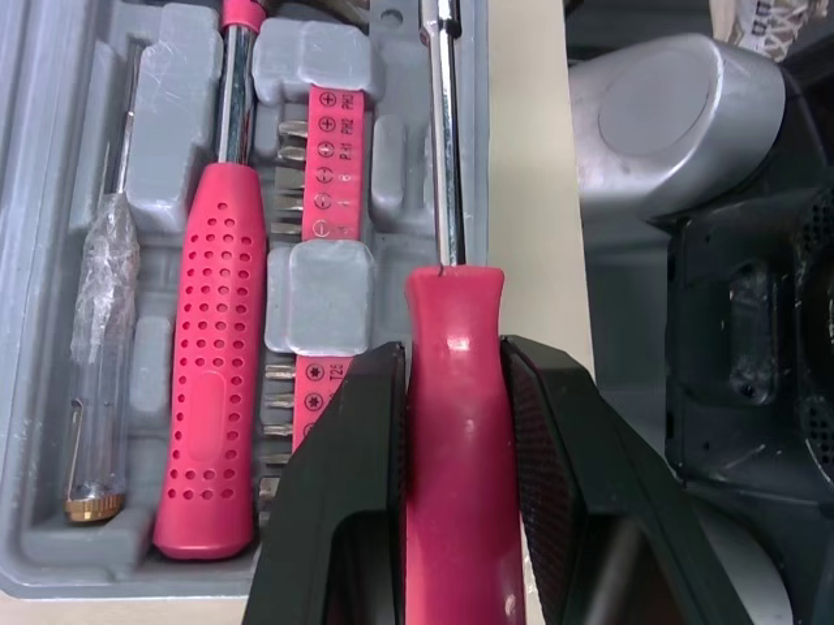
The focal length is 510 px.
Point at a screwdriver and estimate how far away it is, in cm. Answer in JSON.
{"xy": [203, 517], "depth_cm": 12.2}
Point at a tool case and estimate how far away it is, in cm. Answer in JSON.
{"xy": [65, 48], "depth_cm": 13.7}
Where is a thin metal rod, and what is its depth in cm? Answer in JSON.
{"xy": [447, 155], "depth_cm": 10.0}
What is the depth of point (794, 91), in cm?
23.9
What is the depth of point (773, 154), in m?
0.244
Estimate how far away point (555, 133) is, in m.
0.168
